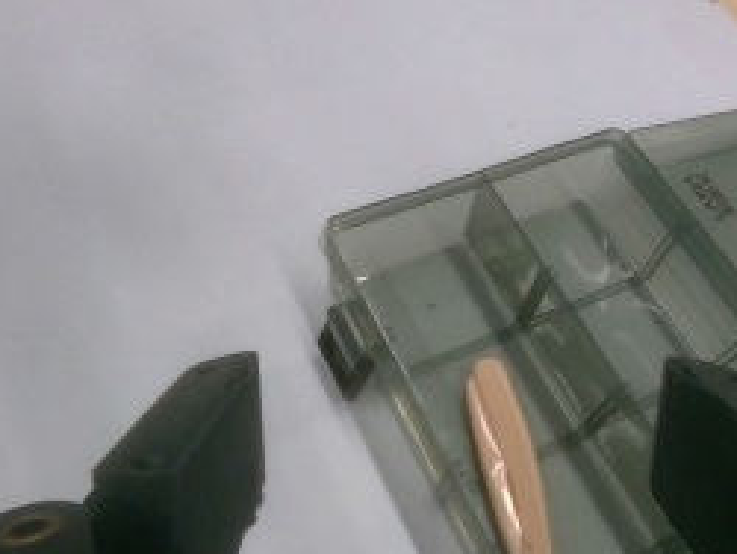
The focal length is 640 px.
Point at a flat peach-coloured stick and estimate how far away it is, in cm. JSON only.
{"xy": [511, 472], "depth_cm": 21.9}
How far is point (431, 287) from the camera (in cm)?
26.2
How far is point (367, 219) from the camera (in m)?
0.23
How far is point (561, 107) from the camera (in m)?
0.32
